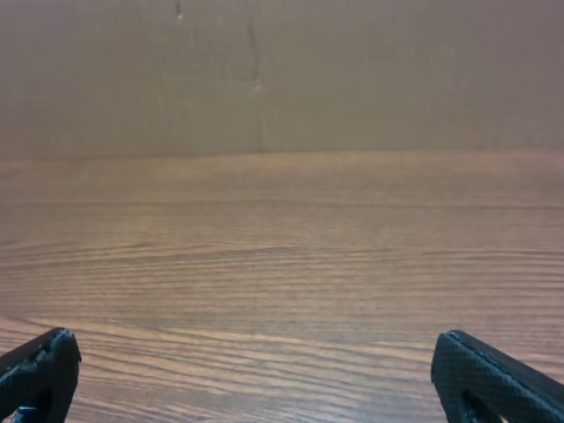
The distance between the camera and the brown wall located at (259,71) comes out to 555 mm.
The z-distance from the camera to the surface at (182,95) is 585 mm.
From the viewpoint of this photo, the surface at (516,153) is 558 mm away.
